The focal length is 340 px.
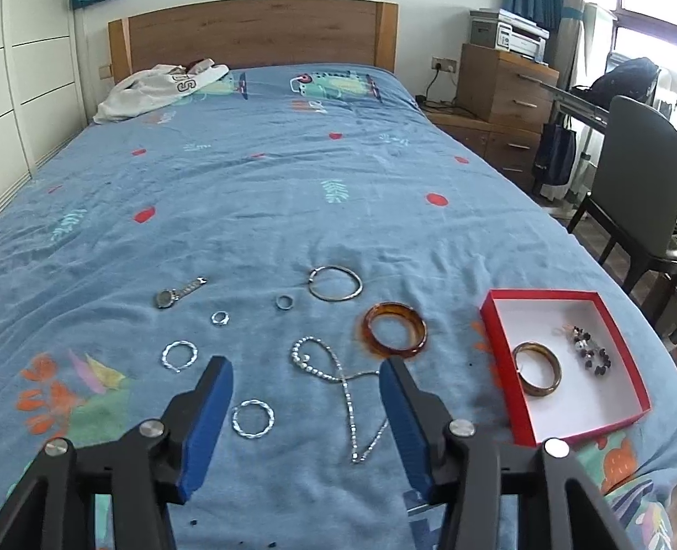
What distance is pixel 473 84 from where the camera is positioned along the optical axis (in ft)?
5.398

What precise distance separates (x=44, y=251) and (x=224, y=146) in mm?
509

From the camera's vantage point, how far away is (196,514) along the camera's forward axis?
21.7 centimetres

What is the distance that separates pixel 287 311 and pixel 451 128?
1598 mm

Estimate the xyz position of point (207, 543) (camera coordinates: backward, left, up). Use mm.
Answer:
(-198, 101, -223)

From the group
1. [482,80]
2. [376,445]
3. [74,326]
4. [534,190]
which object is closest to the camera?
[376,445]

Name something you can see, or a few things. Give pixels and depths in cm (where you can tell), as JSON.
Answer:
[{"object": "bedspread", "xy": [257, 190], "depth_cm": 60.2}, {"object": "white garment", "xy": [157, 88], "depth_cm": 113.0}, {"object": "red-rimmed tray", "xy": [500, 301], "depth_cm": 40.6}, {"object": "thin silver bangle", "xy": [335, 282]}, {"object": "watch", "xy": [180, 292], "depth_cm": 39.7}, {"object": "beaded chain", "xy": [347, 398]}]

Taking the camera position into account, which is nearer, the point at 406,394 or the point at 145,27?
the point at 406,394

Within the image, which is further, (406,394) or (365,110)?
(365,110)

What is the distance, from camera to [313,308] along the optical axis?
15.66 inches

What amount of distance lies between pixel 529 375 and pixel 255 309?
0.340 m

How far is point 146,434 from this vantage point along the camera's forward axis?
0.067m

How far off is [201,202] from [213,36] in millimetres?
1414

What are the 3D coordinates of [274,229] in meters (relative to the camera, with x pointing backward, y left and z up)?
(-0.508, 0.098, 0.070)

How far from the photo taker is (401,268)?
46.4 cm

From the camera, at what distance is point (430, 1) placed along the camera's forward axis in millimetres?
1429

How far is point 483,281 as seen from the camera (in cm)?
46.0

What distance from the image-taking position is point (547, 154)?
149.3 centimetres
